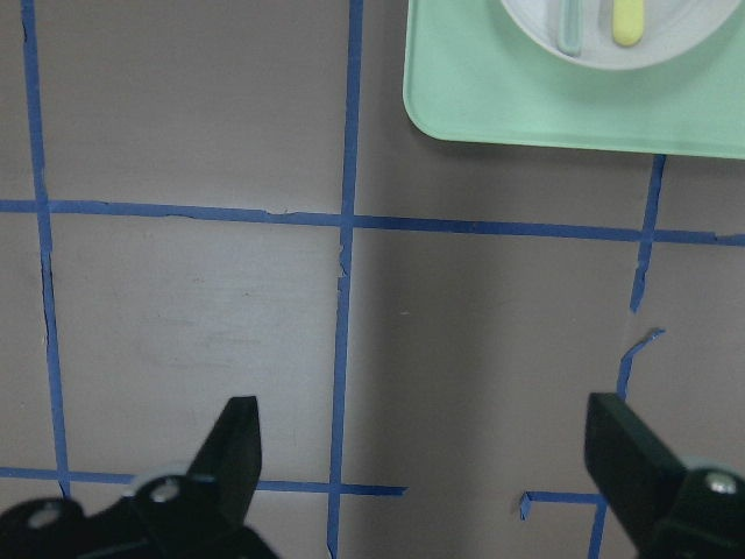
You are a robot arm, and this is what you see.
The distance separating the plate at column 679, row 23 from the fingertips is 380 mm.
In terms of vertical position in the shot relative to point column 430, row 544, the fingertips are further up.
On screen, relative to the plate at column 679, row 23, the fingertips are lower.
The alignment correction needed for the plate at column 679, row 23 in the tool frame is 197 mm to the right and 170 mm up.
